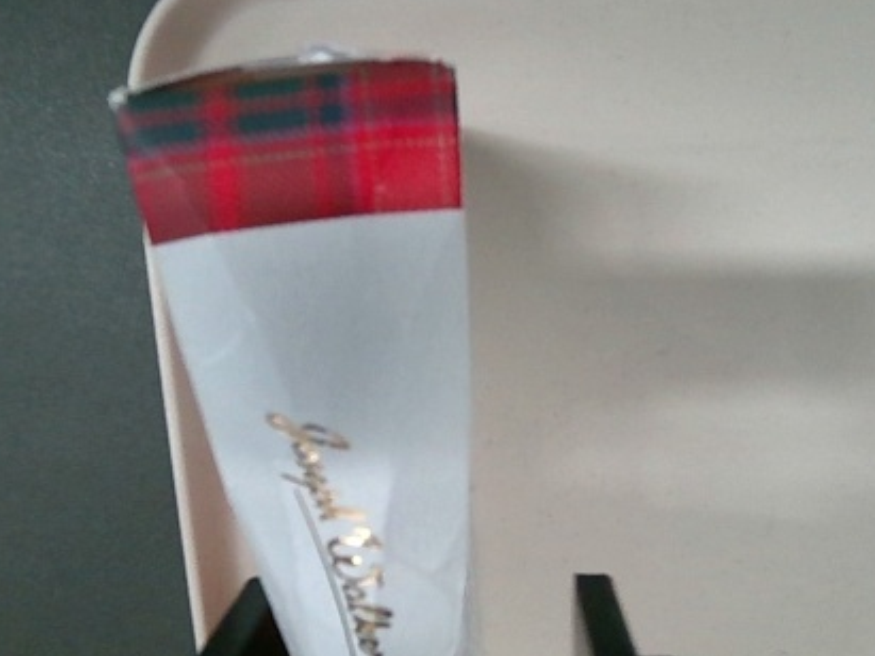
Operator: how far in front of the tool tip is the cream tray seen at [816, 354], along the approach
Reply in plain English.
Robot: The along-axis distance from the fingertips to the cream tray seen at [816, 354] works out to 0.05 m.
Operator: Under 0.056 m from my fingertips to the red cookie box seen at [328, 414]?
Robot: Nope.
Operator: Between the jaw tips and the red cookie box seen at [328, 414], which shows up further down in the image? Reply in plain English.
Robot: The jaw tips are further down in the image.
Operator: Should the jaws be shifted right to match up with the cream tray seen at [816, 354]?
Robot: Yep.
